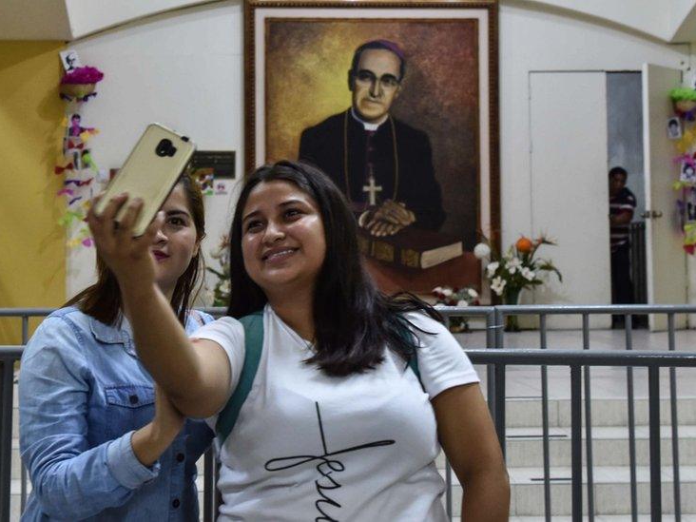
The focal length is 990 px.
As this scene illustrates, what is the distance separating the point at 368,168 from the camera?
33.3 ft

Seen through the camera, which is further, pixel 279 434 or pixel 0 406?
pixel 0 406

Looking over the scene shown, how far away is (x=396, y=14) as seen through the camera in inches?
403

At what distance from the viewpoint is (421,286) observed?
33.3 ft

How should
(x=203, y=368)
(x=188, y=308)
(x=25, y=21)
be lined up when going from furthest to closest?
(x=25, y=21) > (x=188, y=308) > (x=203, y=368)

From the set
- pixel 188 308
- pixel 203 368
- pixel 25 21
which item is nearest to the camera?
pixel 203 368

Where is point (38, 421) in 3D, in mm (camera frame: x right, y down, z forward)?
(-518, 269, 1676)

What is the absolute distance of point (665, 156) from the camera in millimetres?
9833

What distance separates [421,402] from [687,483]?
3721mm

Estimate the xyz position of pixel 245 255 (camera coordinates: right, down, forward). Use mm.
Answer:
(-179, -10, 1740)

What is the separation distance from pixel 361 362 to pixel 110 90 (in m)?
9.02

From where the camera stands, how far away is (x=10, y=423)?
2.24 meters

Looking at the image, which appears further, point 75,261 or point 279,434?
point 75,261

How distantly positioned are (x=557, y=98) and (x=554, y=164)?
696 millimetres

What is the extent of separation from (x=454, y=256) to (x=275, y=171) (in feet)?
27.7

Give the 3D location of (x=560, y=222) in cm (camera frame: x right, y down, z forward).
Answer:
(221, -40, 1021)

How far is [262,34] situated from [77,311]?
8.75 metres

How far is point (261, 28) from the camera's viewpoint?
1020 centimetres

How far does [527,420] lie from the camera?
19.1 feet

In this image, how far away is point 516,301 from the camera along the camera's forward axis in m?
9.94

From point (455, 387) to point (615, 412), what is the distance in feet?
14.3

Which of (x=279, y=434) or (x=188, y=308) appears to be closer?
(x=279, y=434)

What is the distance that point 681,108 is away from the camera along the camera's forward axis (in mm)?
9927
